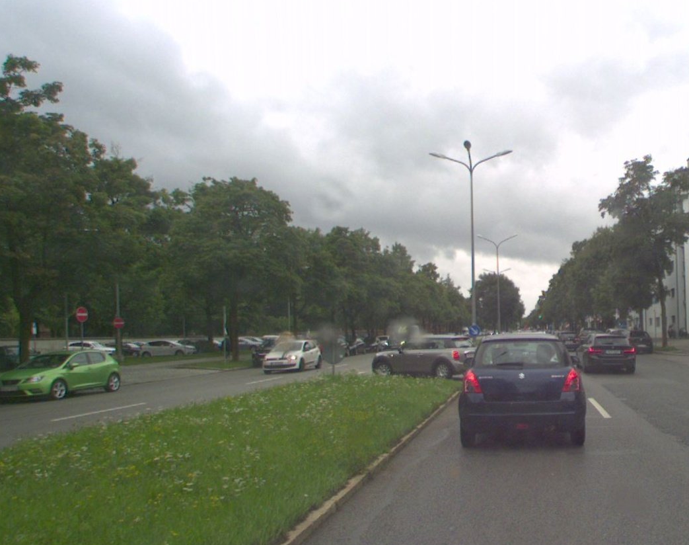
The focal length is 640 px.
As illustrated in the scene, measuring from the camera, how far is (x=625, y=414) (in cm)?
1038

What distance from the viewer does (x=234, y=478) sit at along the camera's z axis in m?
5.76

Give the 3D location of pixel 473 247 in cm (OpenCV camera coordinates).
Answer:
(654, -126, 3188)

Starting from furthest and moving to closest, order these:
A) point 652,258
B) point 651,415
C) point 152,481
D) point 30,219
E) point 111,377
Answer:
point 652,258 > point 30,219 > point 111,377 > point 651,415 > point 152,481

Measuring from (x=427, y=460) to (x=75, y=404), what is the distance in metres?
14.4

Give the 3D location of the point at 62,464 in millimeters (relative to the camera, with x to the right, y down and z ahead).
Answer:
(-2658, 1914, 7259)

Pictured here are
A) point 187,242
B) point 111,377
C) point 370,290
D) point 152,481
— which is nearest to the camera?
point 152,481

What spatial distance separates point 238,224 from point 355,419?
34300mm

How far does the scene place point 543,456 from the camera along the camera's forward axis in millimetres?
7372

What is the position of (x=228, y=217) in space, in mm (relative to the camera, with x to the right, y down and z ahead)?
(-6384, -3111, 42694)

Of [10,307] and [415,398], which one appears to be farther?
[10,307]

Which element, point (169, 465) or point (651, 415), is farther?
point (651, 415)

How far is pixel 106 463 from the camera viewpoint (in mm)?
7540

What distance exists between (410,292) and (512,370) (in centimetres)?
7234

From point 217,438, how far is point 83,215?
76.8ft

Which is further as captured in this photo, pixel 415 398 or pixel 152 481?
pixel 415 398

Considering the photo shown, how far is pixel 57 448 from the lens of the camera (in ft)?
28.2

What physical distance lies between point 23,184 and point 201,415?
1726cm

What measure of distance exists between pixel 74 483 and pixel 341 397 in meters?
6.94

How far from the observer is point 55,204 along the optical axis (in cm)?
2675

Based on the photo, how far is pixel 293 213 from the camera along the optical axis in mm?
41880

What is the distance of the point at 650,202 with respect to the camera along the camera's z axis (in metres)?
37.5

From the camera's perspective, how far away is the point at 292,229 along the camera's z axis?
40.4 meters
